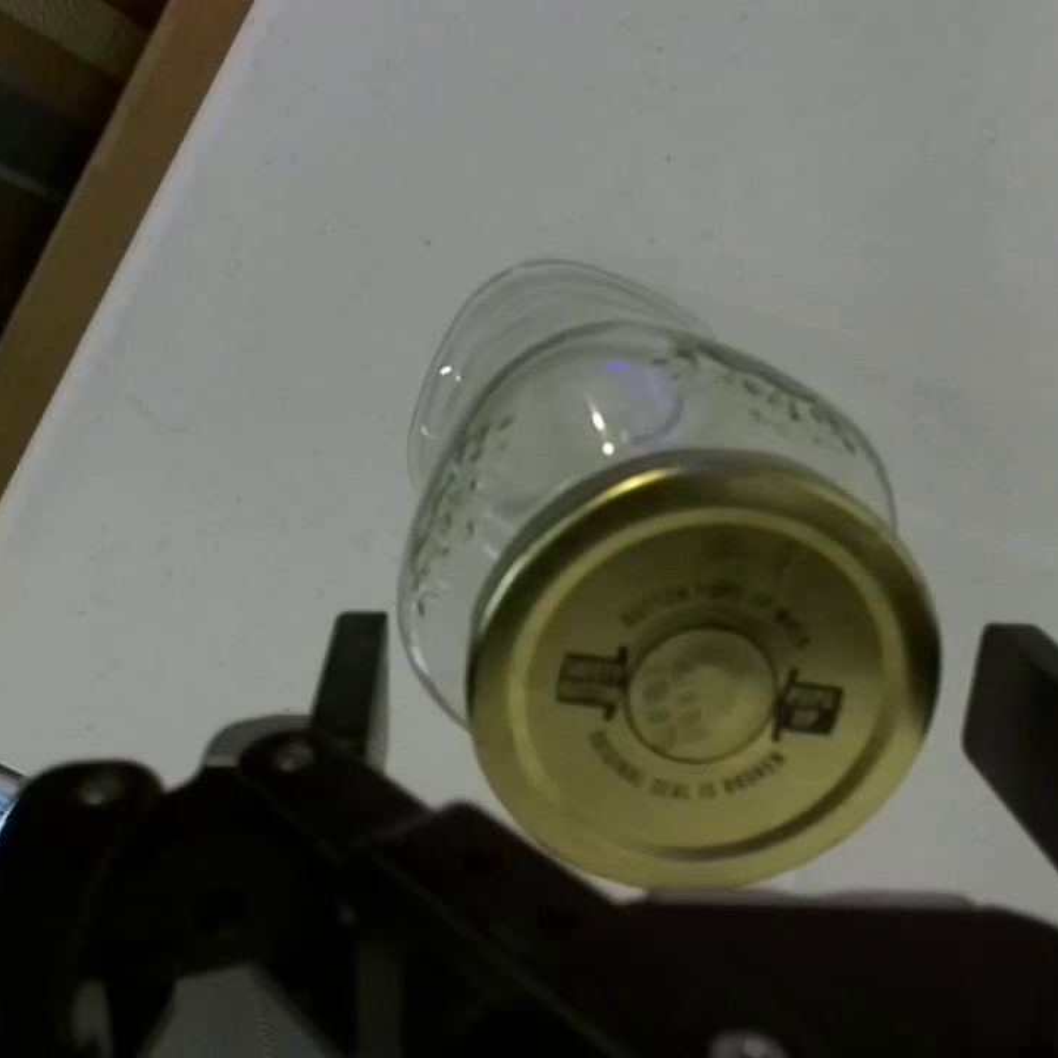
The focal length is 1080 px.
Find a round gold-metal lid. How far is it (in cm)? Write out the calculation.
Position in the image: (707, 644)
Endpoints: (470, 669), (938, 669)
Apparent size = 938 - 470 = 468 px
Actual size ≈ 6.2 cm
Depth = focal length × actual size / apparent size = 1080 × 6.2 / 468 = 14.3 cm
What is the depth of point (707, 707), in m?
0.143
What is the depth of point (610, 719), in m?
0.144
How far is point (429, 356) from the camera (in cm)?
31.4
